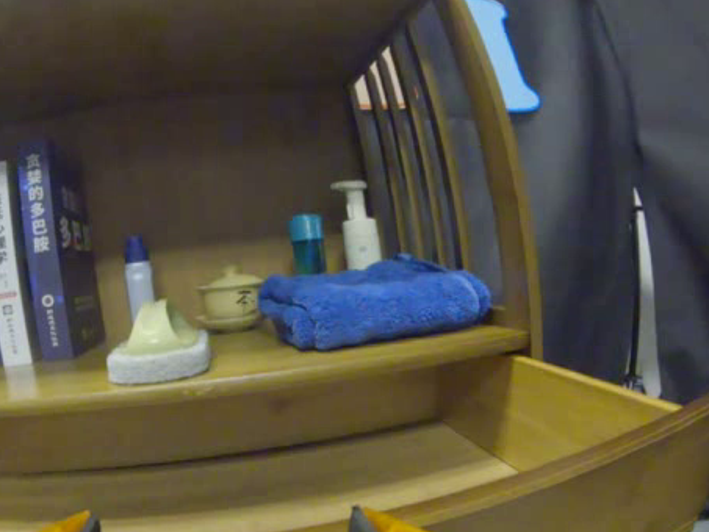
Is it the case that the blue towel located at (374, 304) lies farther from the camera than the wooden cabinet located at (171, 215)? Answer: Nope
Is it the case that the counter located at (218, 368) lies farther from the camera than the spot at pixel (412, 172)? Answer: Nope
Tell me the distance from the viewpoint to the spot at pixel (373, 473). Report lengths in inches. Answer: 15.7 inches
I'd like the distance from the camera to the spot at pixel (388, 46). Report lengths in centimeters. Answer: 57.1 centimeters
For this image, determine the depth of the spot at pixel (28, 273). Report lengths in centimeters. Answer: 45.4 centimeters
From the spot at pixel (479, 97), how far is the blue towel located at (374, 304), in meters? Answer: 0.226 meters
